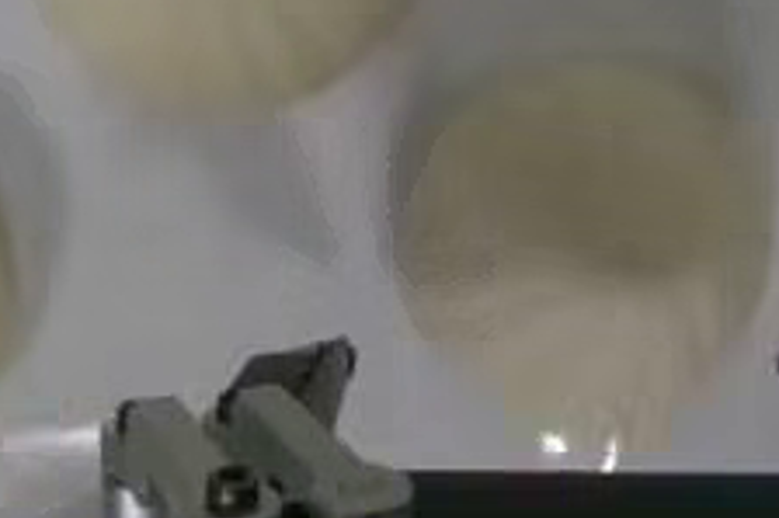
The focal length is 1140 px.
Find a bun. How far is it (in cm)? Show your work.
Location: (585, 231)
Endpoints: (479, 378), (697, 81)
Size in pixels = √((697 - 479)² + (378 - 81)²) = 368 px
True size ≈ 8.5 cm
Distance = focal length × true size / size in pixels = 1140 × 8.5 / 368 = 26.3 cm
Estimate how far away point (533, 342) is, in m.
0.26
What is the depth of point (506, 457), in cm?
26.4
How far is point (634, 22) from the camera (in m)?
0.26
